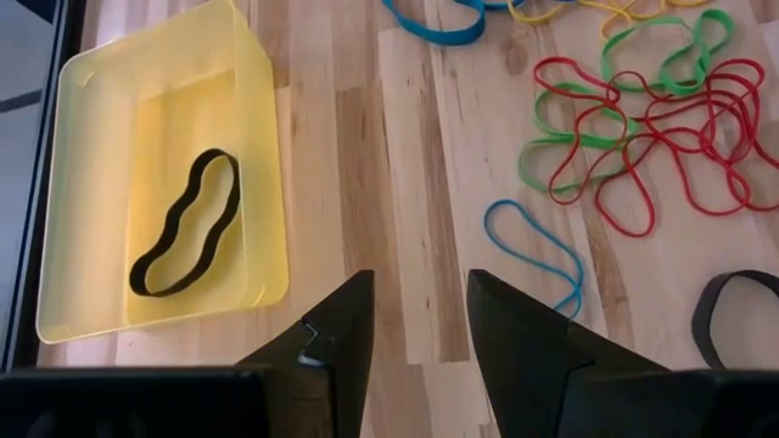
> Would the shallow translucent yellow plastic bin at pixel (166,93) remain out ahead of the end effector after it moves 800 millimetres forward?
no
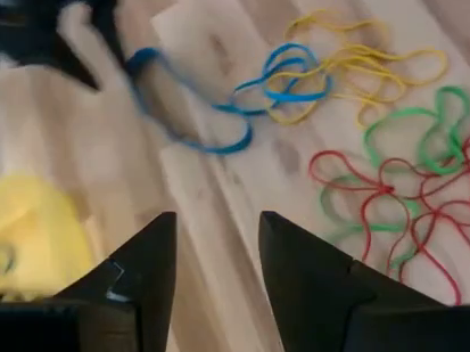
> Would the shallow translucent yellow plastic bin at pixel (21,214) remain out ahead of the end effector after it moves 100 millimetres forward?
yes
